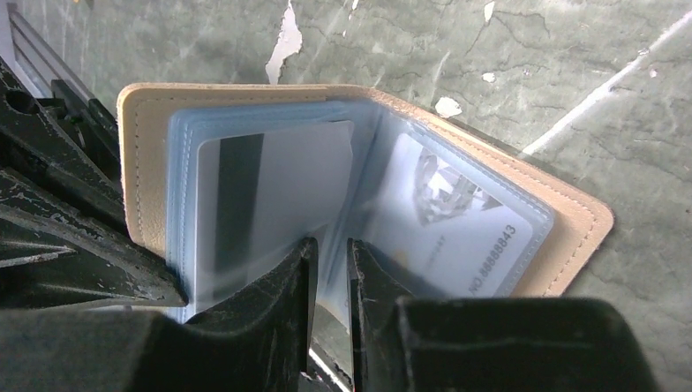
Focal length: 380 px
As the crow flies, the surface at <680, 282> to the surface at <528, 75> is 2.5 inches.
Seen from the camera, the surface at <528, 75> lies at a depth of 4.1 inches.
From where the picture was taken, the surface at <191, 116> is about 3.7 inches away.
The surface at <234, 133> is at a depth of 4.0 inches.
The direct distance between the surface at <57, 159> and the surface at <241, 274> works out to 2.7 inches.
From the look of it, the surface at <680, 282> is 3.5 inches from the camera.
